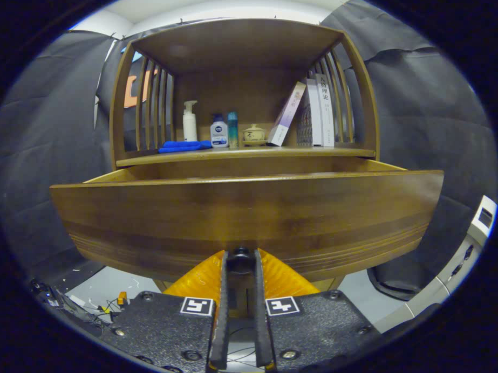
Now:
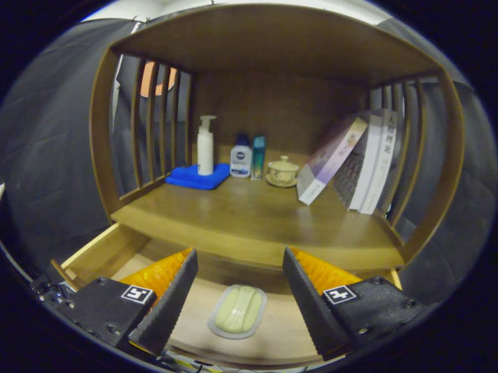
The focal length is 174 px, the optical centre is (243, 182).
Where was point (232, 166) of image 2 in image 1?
[213, 138]
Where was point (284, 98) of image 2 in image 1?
[245, 85]
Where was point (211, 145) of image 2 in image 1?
[194, 122]
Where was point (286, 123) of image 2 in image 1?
[250, 102]
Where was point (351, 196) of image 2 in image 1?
[311, 134]
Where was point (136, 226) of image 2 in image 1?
[145, 159]
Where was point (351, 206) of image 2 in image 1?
[314, 141]
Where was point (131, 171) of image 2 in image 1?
hidden
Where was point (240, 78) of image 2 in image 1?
[212, 75]
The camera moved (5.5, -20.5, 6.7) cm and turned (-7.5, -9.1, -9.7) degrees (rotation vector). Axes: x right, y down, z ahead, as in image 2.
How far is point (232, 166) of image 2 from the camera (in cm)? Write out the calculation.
Match in image 1: (213, 138)
Lens distortion: too large to triangulate
Depth ≈ 49.7 cm
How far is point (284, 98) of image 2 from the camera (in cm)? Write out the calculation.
Match in image 1: (245, 85)
Lens distortion: too large to triangulate
Depth ≈ 41.8 cm
